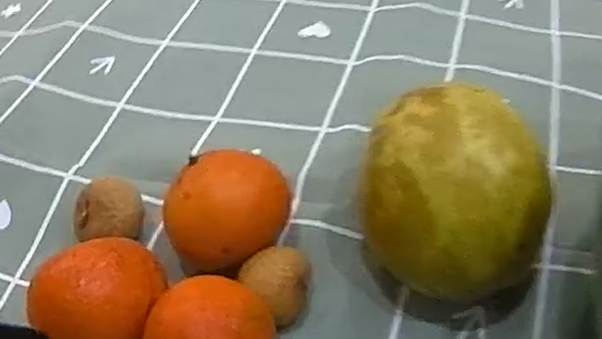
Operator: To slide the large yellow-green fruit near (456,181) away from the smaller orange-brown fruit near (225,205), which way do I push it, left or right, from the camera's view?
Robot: right
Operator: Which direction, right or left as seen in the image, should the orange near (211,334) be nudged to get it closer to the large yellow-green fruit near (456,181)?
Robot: right
